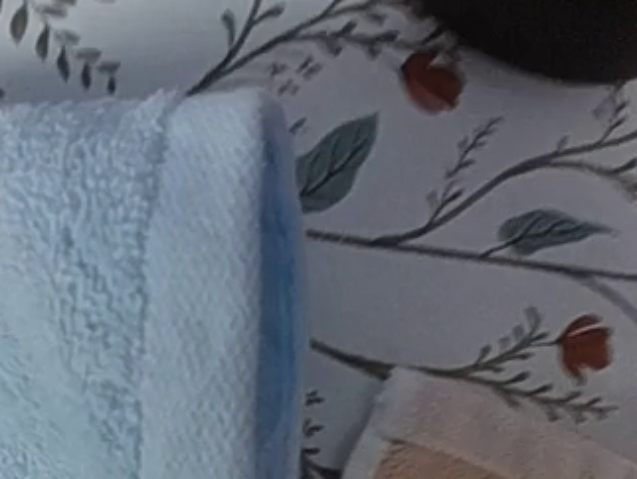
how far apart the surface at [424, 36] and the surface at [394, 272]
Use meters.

Best guess: 0.059 meters.

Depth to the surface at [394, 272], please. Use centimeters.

The depth is 15.3 centimeters.

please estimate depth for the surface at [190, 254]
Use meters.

It's 0.100 meters away.

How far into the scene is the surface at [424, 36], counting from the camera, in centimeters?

Approximately 16.3 centimeters.

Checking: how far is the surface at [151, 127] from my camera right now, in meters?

Roughly 0.113 meters.

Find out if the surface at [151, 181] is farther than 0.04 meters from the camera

Yes.

